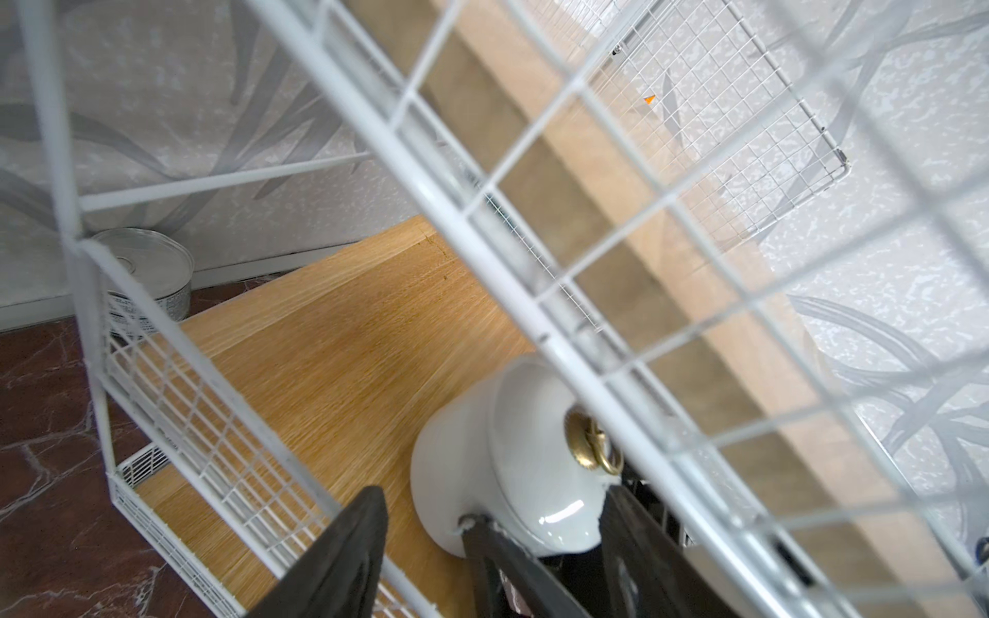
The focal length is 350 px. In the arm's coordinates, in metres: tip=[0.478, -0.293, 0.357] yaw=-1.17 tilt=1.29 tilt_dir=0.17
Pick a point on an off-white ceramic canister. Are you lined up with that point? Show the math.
Off-white ceramic canister: at (530, 483)
Going straight down, the gripper lands at: (358, 555)
Error right in the image ≈ 0.031 m
Error up in the image ≈ 0.014 m
Image right, in the arm's axes = (cos(yaw), sin(yaw)) = (cos(-1.17), sin(-1.17)) = (0.390, -0.921)
Image up, in the arm's axes = (-sin(yaw), cos(yaw)) = (0.921, 0.390)
Move = error right × image right + error up × image up = 0.031 × (0.390, -0.921) + 0.014 × (0.921, 0.390) = (0.025, -0.023) m
Goal = tip + move = (0.478, -0.293) + (0.025, -0.023) = (0.503, -0.316) m
Length of the move = √(0.025² + (-0.023)²) = 0.034 m
Lined up (within 0.02 m)? 0.034 ≥ 0.02, so no
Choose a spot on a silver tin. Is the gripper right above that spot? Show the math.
Silver tin: at (156, 260)
Going straight down, the gripper lands at: (358, 555)
Error right in the image ≈ -0.179 m
Error up in the image ≈ 0.217 m
Image right, in the arm's axes = (cos(yaw), sin(yaw)) = (cos(-1.17), sin(-1.17)) = (0.390, -0.921)
Image up, in the arm's axes = (-sin(yaw), cos(yaw)) = (0.921, 0.390)
Move = error right × image right + error up × image up = -0.179 × (0.390, -0.921) + 0.217 × (0.921, 0.390) = (0.130, 0.249) m
Goal = tip + move = (0.478, -0.293) + (0.130, 0.249) = (0.608, -0.044) m
Length of the move = √(0.130² + 0.249²) = 0.281 m
Lined up (within 0.02 m)? 0.281 ≥ 0.02, so no
